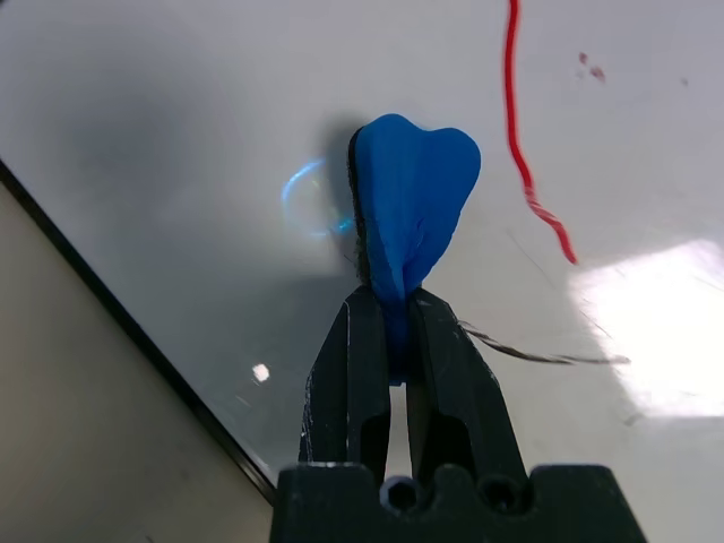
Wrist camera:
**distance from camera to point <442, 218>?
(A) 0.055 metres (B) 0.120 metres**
B

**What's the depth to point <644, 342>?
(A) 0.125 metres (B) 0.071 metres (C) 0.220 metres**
A

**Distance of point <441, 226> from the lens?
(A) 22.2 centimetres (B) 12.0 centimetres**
B

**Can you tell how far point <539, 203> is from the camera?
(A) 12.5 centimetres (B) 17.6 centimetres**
A

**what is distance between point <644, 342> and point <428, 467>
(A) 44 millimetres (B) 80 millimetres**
B

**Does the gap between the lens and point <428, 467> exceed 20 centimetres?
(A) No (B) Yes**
A

